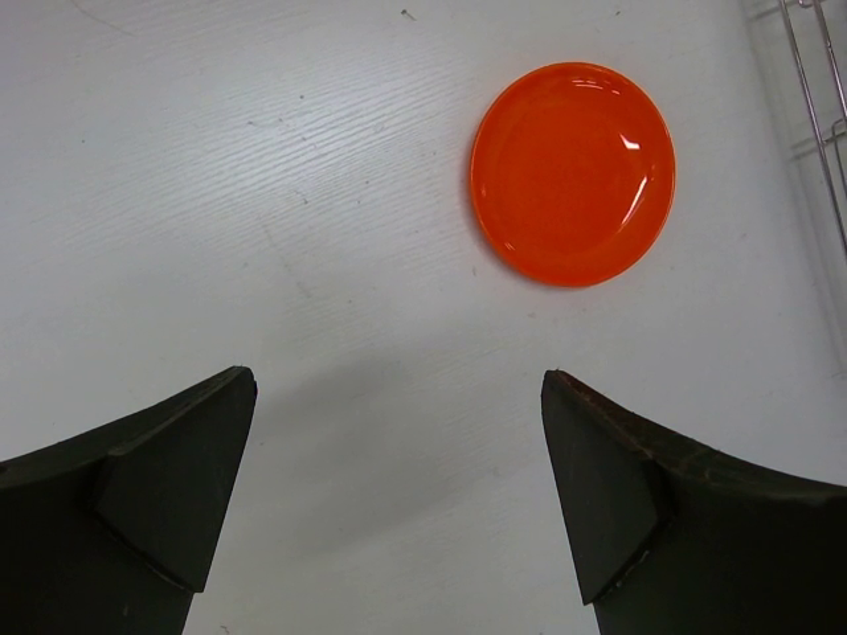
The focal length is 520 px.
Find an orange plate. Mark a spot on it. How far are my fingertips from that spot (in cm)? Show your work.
Where the fingertips would meet: pixel (394, 381), depth ~ 14.9 cm
Orange plate: pixel (572, 173), depth ~ 36.4 cm
Forward = object depth - fingertip depth = 36.4 - 14.9 = 21.5 cm
Right of the fingertips ~ 11.7 cm
Down from the fingertips ~ -12.1 cm
Total distance = sqrt(forward**2 + right**2 + down**2) = sqrt(21.5**2 + 11.7**2 + (-12.1)**2) = 27.3 cm
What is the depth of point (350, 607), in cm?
38.8
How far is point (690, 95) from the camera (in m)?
0.378
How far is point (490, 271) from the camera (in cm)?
37.1
